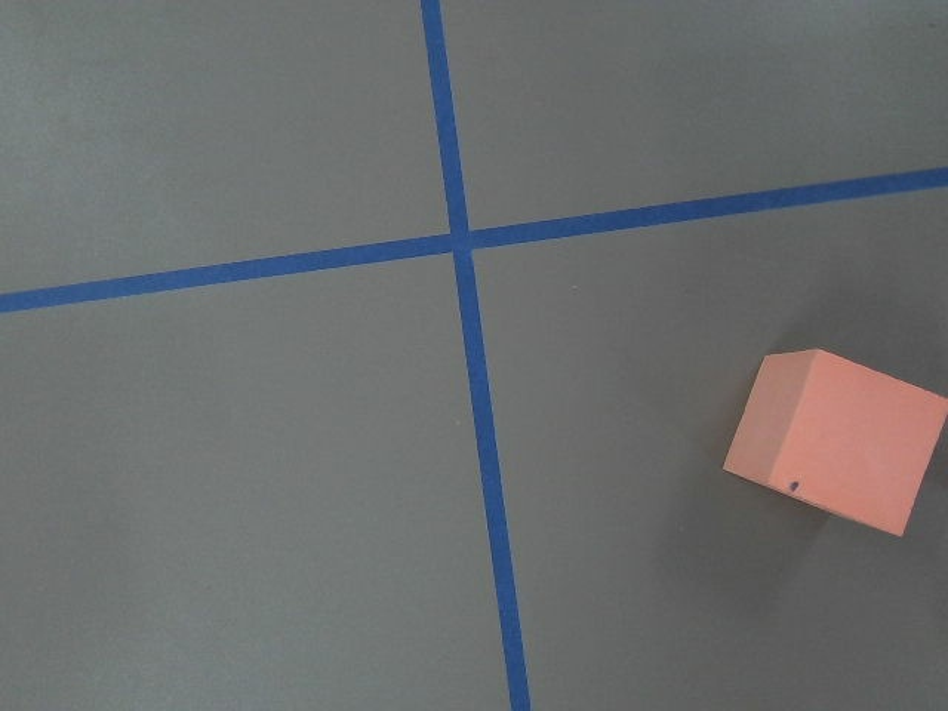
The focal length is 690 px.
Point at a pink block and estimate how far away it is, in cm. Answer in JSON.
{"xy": [837, 436], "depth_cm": 28.9}
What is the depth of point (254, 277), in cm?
36.2
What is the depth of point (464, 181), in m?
0.359
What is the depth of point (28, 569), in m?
0.362
